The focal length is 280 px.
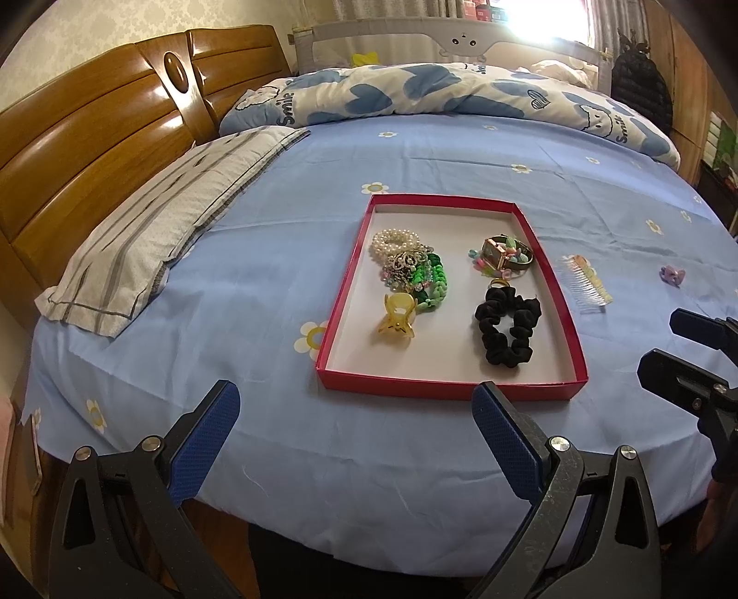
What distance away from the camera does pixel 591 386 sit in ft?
0.583

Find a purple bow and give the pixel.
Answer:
(672, 277)

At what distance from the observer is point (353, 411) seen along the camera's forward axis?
0.204 meters

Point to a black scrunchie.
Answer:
(508,330)

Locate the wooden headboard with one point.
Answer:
(92, 138)

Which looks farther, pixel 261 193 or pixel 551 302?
pixel 261 193

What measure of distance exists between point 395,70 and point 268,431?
3.445 ft

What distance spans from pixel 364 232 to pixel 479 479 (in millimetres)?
292

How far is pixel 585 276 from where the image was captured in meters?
0.263

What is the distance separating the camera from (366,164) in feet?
1.727

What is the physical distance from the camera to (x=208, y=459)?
78 mm

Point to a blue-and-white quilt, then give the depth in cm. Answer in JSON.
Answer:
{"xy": [438, 95], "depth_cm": 71.5}

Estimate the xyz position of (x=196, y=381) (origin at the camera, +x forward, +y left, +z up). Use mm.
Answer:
(235, 152, -74)

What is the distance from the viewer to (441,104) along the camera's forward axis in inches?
28.99

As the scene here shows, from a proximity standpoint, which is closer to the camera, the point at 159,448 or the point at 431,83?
the point at 159,448

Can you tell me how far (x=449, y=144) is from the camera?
0.569 meters

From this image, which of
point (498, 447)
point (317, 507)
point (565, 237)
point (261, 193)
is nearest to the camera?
point (498, 447)

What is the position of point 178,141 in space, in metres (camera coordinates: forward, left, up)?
(0.708, 0.600, 0.550)

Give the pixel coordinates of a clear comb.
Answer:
(585, 286)

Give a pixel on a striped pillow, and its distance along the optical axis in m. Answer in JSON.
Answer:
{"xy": [171, 221], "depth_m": 0.395}

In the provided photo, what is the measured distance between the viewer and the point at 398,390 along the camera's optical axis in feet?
0.649

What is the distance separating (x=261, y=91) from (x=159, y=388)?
1047mm

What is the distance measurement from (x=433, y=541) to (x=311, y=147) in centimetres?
77.7
